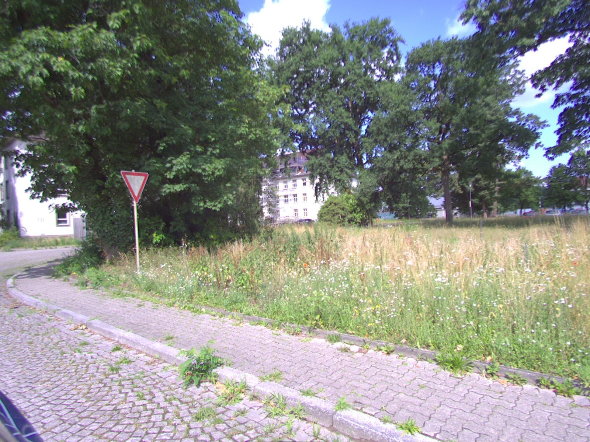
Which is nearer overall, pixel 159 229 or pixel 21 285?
pixel 21 285

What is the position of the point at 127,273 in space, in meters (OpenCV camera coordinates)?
(-4.20, 1.28, 9.17)

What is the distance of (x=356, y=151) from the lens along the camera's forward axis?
4774 centimetres

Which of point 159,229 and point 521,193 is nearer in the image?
point 159,229

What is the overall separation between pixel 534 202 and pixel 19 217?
83.6 meters

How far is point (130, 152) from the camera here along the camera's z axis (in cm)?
1289

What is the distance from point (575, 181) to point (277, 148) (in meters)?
73.2

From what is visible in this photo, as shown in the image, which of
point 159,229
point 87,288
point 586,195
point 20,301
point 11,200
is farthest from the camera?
point 586,195

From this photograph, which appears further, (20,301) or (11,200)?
(11,200)

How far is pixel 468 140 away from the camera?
32.4 meters

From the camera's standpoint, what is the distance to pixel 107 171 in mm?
11023

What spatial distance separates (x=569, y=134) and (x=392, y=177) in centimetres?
1691

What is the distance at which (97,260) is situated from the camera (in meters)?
11.4

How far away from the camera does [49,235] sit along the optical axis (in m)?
42.9

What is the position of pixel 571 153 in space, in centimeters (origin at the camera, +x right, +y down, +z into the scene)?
(1536, -369, 2059)

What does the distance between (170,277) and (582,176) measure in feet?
263

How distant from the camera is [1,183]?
46475 millimetres

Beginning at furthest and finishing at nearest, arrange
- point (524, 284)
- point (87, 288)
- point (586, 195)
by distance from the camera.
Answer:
1. point (586, 195)
2. point (87, 288)
3. point (524, 284)

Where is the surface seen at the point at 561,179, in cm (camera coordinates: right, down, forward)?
(4874, -745, 6773)

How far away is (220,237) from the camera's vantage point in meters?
13.1

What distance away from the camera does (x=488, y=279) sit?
190 inches

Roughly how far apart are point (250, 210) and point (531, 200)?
2651 inches

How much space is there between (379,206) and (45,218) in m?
38.9
